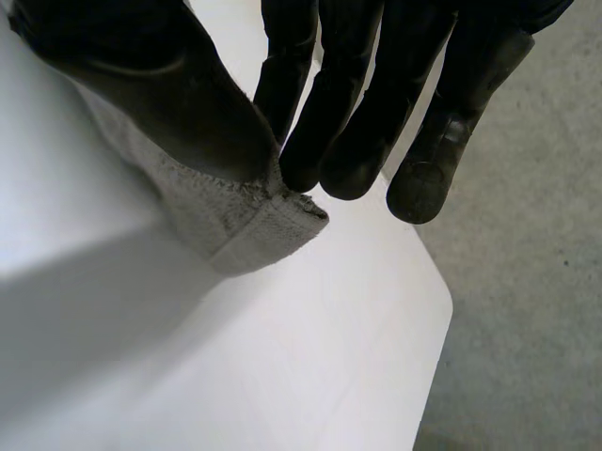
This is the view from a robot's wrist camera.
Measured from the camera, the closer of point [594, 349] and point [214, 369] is point [214, 369].
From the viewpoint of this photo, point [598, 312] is 25.4 inches away.
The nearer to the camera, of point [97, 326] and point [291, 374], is point [97, 326].
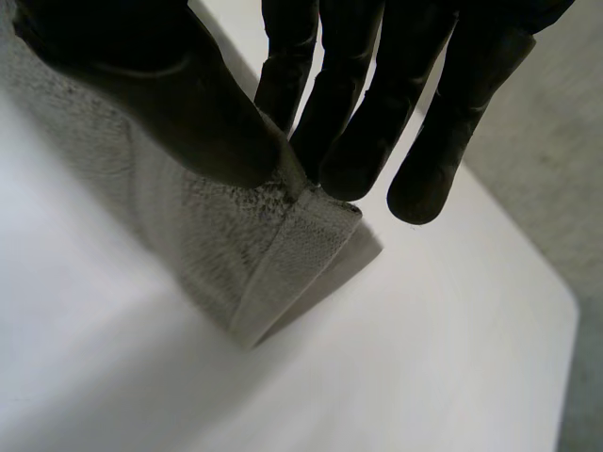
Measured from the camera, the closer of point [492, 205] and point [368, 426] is point [368, 426].
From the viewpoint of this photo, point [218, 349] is 10.1 inches away.
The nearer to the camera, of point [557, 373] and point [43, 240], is point [43, 240].
